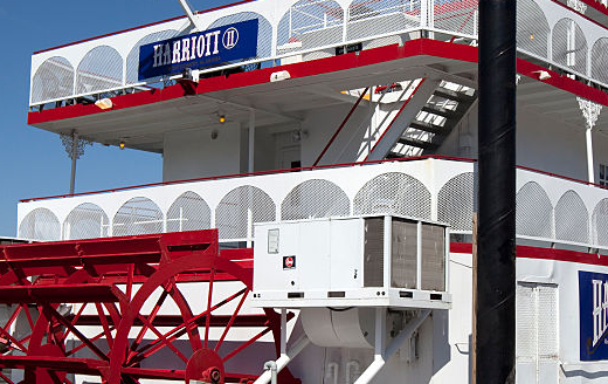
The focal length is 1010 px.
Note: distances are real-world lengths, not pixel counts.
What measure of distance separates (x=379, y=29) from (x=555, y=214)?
2974 millimetres

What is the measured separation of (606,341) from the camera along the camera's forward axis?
12.3 metres

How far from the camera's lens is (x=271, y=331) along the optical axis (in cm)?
1223

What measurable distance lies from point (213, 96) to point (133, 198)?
1.75 meters

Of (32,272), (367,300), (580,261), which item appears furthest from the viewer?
(32,272)

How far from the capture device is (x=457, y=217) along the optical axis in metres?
10.7

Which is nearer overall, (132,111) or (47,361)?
(47,361)

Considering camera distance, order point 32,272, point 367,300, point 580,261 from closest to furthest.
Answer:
point 367,300 → point 580,261 → point 32,272

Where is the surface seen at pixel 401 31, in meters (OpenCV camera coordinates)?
(1.12, -1.85, 11.60)

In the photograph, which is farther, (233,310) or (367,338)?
(233,310)

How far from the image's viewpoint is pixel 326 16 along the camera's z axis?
12.5m

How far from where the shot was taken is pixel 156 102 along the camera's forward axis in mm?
14440

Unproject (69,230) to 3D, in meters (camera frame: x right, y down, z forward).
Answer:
(-3.26, 0.53, 14.32)

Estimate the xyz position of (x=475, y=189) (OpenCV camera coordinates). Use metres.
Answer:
(1.73, -0.03, 10.18)

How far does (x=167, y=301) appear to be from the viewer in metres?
13.9

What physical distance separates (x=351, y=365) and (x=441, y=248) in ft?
5.81

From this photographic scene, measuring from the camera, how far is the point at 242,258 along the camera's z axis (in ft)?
40.2

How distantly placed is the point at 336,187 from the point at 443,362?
7.26 ft

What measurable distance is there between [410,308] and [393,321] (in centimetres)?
58

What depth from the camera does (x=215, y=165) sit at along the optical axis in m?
15.9

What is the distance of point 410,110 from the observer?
13043mm

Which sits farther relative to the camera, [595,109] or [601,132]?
[601,132]

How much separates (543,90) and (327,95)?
2.90 meters
